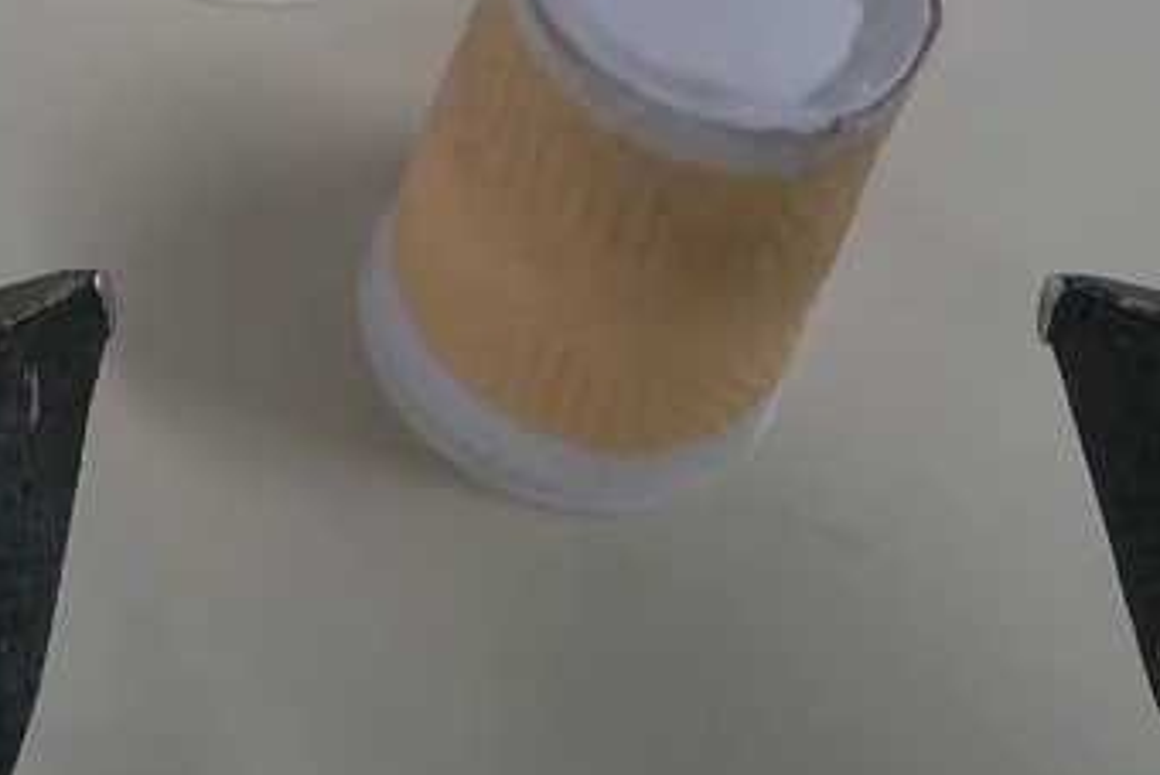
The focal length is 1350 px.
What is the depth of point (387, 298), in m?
0.211
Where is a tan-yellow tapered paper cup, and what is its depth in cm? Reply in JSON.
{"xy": [707, 11], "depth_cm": 16.3}
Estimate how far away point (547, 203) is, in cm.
17.2
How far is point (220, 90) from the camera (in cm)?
24.5
